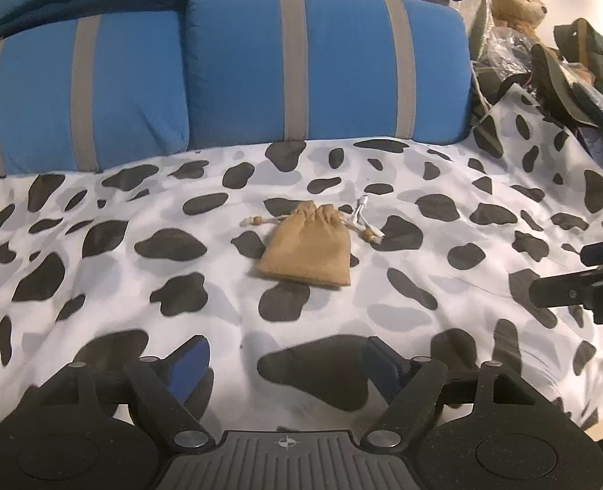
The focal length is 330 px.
Which of the spot at 290,366 and the spot at 107,219 is the camera farther from?

spot at 107,219

Check if the spot at 403,288 is closer to camera than the spot at 528,135. (yes/no)

yes

The spot at 220,157 is how far from the camera in cm?

52.5

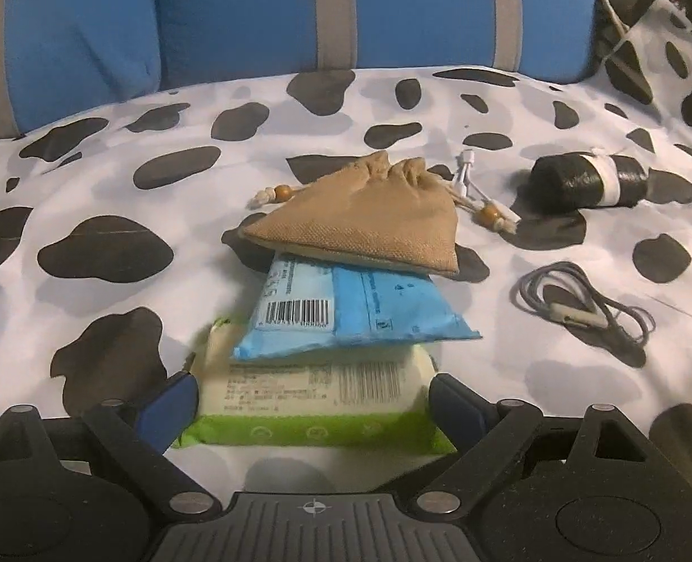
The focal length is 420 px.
Which of the spot at 589,246 and the spot at 363,384 is the camera farther from?

spot at 589,246

Check if the spot at 287,458 is closer to camera than the spot at 451,230. (yes/no)

yes

The spot at 574,162 is how far from the camera in cm?

25.4

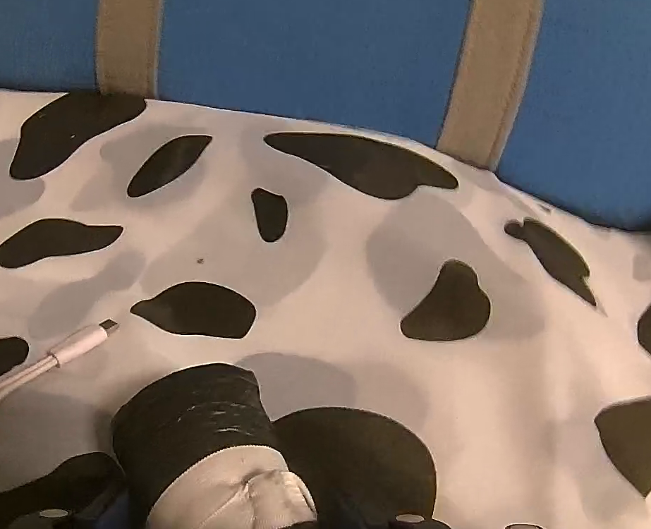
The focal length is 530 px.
Which of the spot at 357,356 and the spot at 360,195 is the camera farther from?

spot at 360,195

Check if the spot at 415,456 is closer to camera than the spot at 290,214. (yes/no)

yes

The spot at 394,190 is how far from the camera in cm?

26.1

